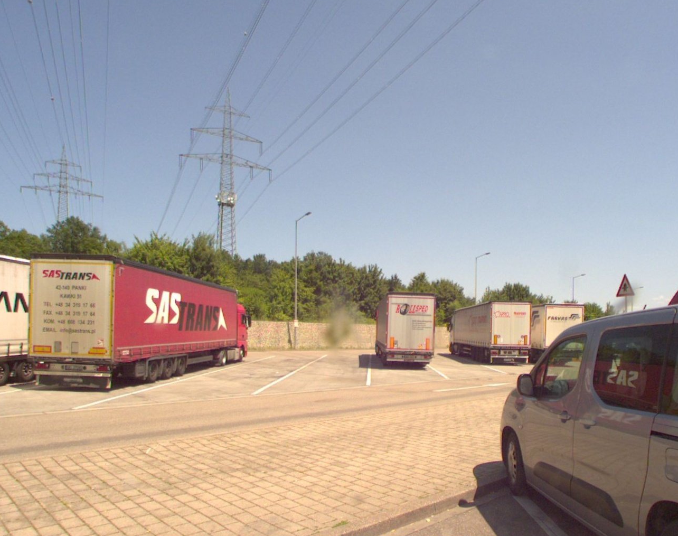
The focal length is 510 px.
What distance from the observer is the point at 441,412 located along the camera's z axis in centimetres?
992

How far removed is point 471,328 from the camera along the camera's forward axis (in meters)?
37.1

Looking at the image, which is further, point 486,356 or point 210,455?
point 486,356

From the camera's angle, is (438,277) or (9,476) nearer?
(9,476)

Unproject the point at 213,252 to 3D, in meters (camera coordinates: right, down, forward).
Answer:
(-11.01, -1.17, 46.45)

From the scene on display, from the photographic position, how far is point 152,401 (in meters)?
13.8

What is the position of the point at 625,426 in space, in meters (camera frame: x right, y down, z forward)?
(1.70, 0.92, 2.85)

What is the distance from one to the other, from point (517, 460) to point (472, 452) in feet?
4.77

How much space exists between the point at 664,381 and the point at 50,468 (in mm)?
6048

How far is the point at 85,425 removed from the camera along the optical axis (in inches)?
375

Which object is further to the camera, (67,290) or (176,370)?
(176,370)

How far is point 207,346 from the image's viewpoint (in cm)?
2369

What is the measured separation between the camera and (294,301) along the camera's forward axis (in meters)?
53.4

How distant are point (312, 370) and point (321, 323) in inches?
1060

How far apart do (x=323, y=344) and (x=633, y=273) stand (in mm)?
36979

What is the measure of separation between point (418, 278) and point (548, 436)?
219 ft

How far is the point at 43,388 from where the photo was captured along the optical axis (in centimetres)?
1600

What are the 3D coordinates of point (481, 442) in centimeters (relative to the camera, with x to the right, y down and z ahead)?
(206, 247, 701)

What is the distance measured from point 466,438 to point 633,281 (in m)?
12.0

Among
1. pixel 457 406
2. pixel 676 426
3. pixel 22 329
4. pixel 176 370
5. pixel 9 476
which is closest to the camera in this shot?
pixel 676 426

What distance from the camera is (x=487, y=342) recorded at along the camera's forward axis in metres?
32.2

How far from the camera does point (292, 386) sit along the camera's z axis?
17715 mm

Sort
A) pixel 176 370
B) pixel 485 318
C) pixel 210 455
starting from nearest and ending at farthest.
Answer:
pixel 210 455 → pixel 176 370 → pixel 485 318
